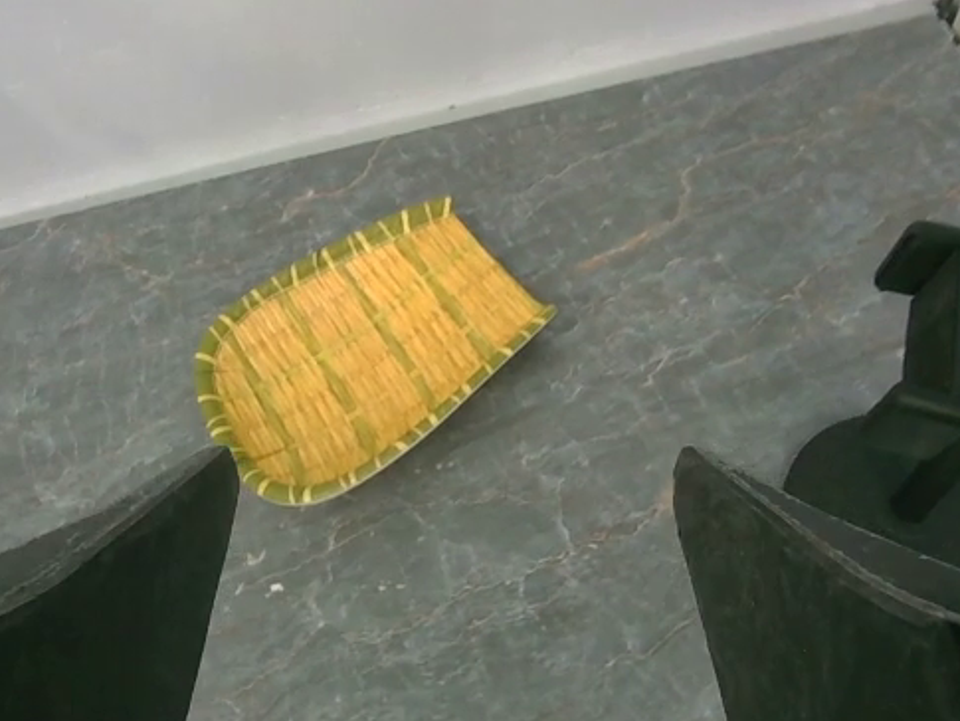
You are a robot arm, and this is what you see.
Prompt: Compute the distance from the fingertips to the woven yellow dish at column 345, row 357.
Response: 37.0 centimeters

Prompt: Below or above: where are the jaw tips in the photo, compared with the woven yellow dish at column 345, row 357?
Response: Below

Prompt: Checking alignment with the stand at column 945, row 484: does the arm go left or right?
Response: Right

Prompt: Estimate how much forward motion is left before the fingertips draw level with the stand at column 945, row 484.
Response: 9.3 centimeters

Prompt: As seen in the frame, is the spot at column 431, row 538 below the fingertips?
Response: Yes

